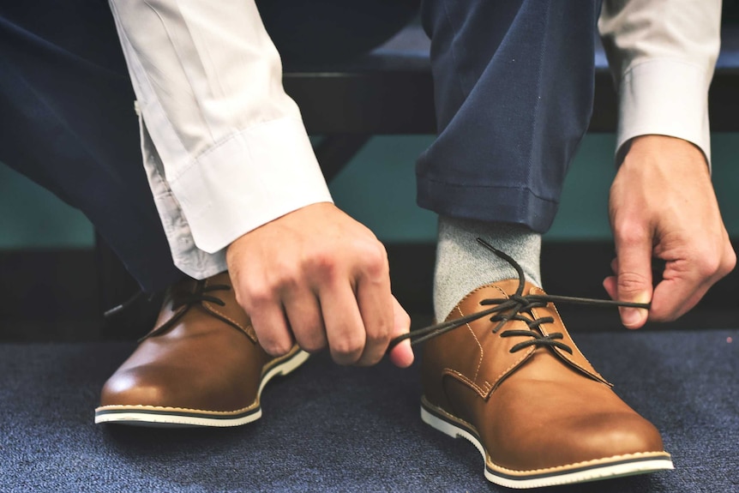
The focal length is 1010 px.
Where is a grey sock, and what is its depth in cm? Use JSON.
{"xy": [478, 260], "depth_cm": 95.7}
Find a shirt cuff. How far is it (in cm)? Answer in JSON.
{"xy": [249, 183], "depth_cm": 78.2}
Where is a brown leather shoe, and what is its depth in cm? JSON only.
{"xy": [195, 363], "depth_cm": 95.1}
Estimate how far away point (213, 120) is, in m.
0.79
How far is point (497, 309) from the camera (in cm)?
91.8
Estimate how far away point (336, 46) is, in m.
1.20
